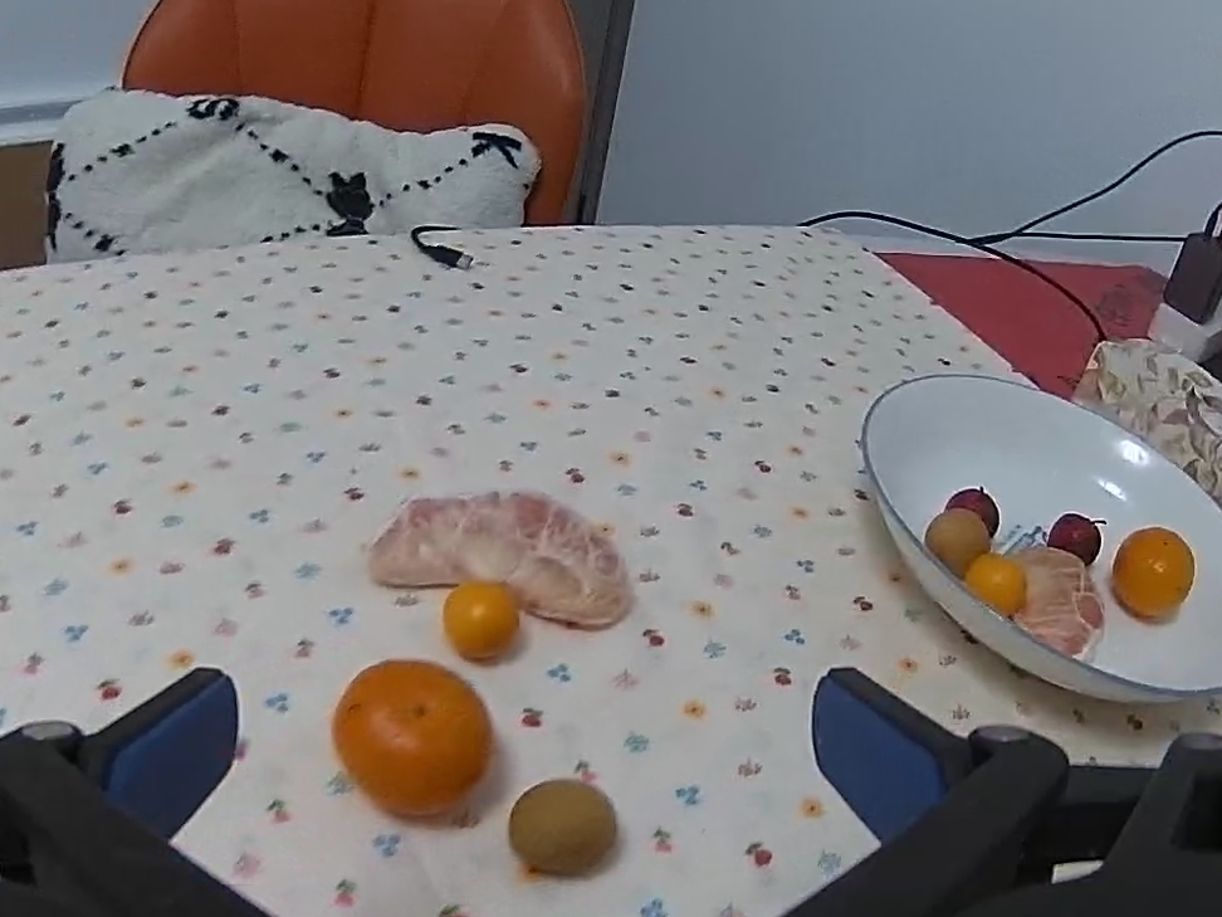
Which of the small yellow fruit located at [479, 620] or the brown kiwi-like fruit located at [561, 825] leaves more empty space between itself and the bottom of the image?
The small yellow fruit.
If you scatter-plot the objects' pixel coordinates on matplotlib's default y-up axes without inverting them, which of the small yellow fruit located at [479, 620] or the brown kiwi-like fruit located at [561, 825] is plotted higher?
The brown kiwi-like fruit.
